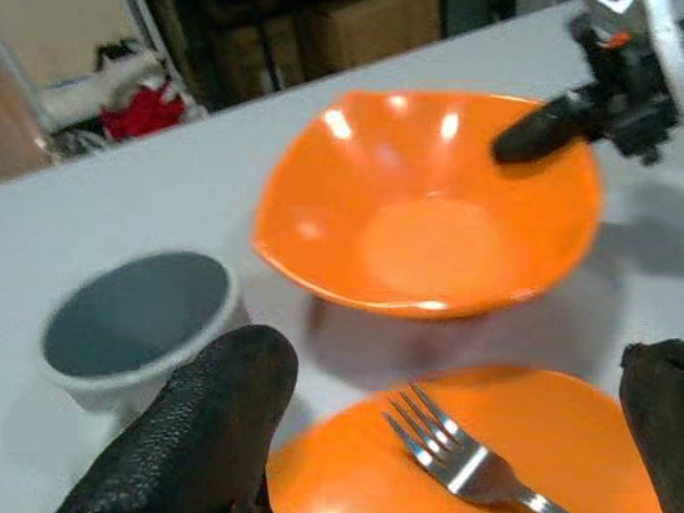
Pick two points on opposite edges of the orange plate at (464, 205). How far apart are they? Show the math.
Real span ~ 19.9 cm
Endpoints: (260, 205), (599, 205)
Span in pixels = 599 - 260 = 339 px
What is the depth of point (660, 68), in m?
0.27
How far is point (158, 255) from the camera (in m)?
0.26
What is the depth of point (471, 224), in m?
0.37
